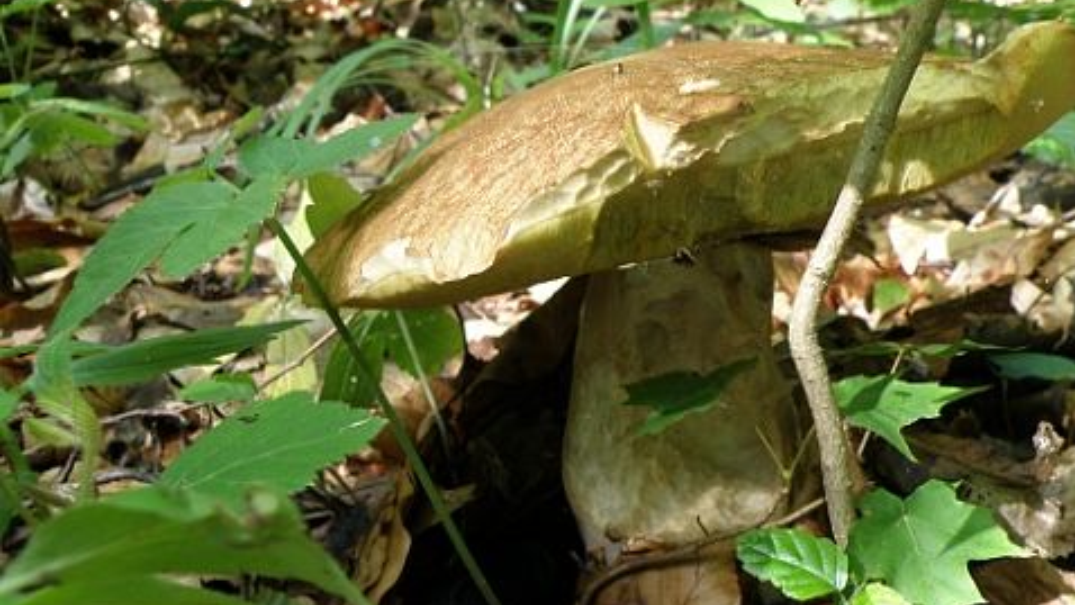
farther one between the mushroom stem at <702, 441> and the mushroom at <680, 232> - The mushroom stem
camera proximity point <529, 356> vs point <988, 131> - Point <988, 131>
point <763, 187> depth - 40cm
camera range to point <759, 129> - 40cm
